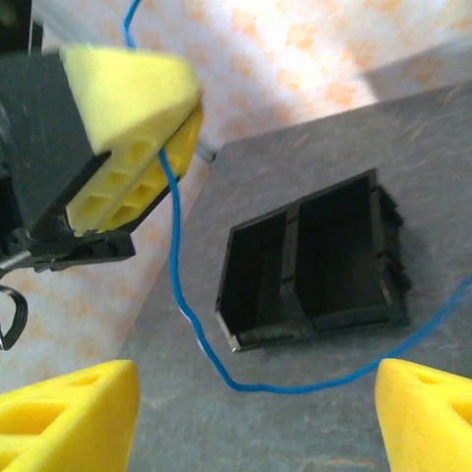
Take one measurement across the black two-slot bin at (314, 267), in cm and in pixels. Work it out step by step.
True span ≈ 17.7 cm
Opposite edges: (299, 199), (319, 333)
Span in pixels = √((319 − 299)² + (333 − 199)²) = 135 px
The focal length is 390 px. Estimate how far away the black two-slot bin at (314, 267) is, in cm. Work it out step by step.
Depth = focal length × true span ÷ span in pixels = 390 × 17.7 ÷ 135 = 51.1 cm
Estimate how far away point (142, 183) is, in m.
0.135
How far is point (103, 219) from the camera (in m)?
0.135
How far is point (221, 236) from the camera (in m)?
0.749
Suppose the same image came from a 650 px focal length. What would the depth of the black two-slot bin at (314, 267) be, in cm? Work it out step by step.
Depth = focal length × true span ÷ span in pixels = 650 × 17.7 ÷ 135 = 85.2 cm
